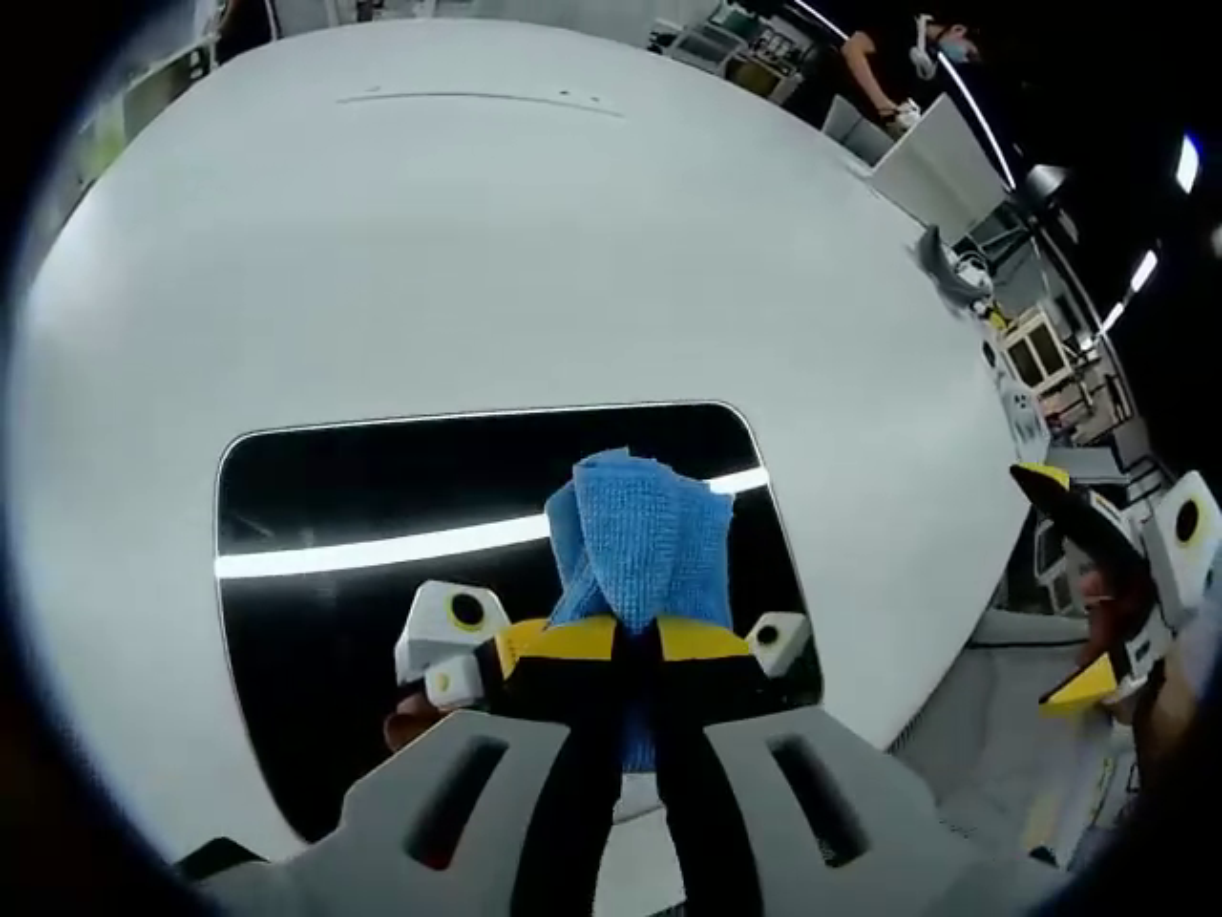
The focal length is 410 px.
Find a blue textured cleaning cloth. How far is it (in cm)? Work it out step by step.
Pixel: (638, 530)
Opposite edges: (639, 459), (639, 633)
Span in pixels = 633 - 459 = 174 px
True span: about 5.5 cm
Distance = focal length * true span / span in pixels = 410 * 5.5 / 174 = 13.0 cm
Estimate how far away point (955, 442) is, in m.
0.32
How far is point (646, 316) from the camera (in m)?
0.21
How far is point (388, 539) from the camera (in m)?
0.12
